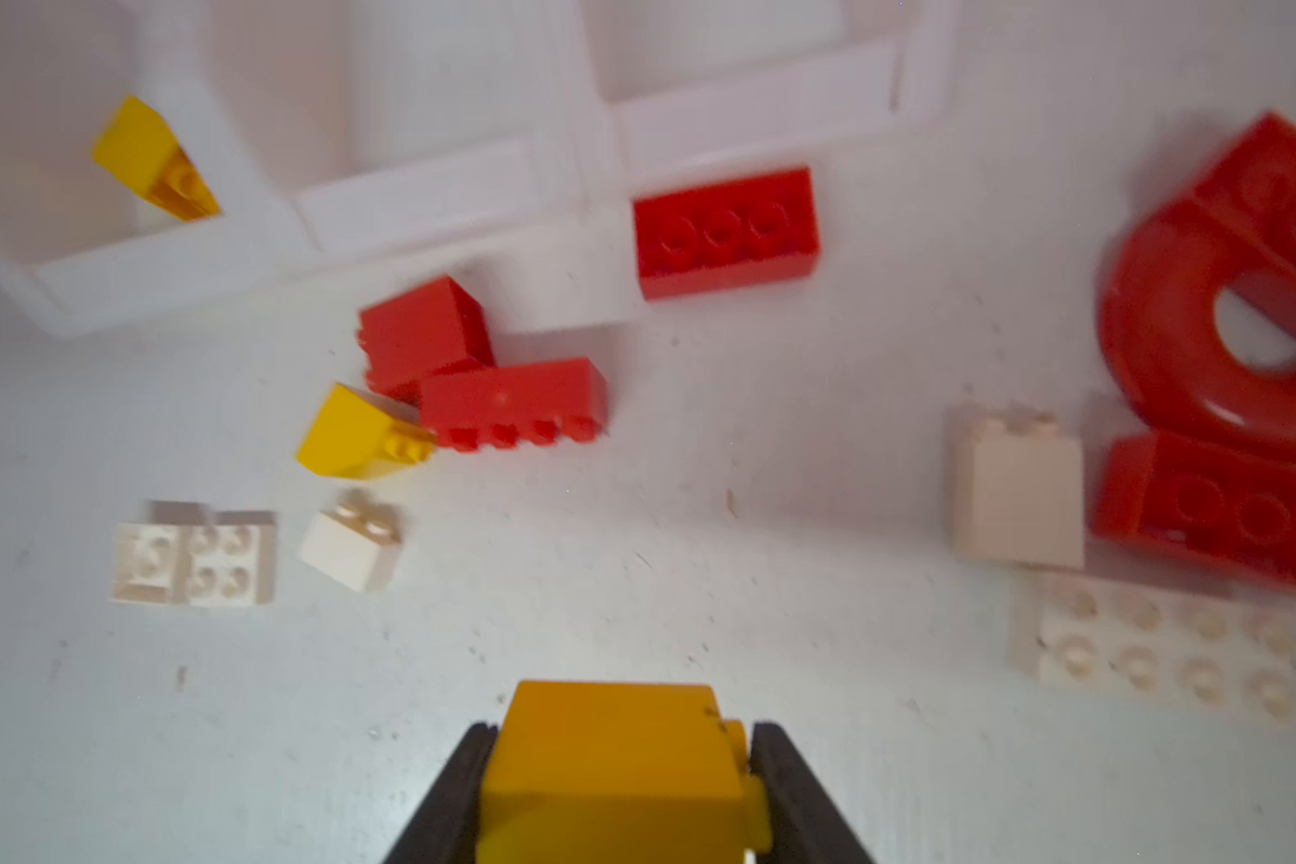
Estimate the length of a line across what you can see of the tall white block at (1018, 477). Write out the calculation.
Actual size ≈ 4.1 cm
Opposite edges: (1018, 425), (1018, 562)
Apparent size = 562 − 425 = 137 px
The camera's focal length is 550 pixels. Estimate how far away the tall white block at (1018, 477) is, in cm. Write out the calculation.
Distance = focal length × actual size ÷ apparent size = 550 × 4.1 ÷ 137 = 16.5 cm
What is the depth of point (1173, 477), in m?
0.164
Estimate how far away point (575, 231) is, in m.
0.232
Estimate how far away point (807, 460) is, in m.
0.204
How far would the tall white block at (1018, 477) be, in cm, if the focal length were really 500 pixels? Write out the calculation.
Distance = focal length × actual size ÷ apparent size = 500 × 4.1 ÷ 137 = 15.0 cm
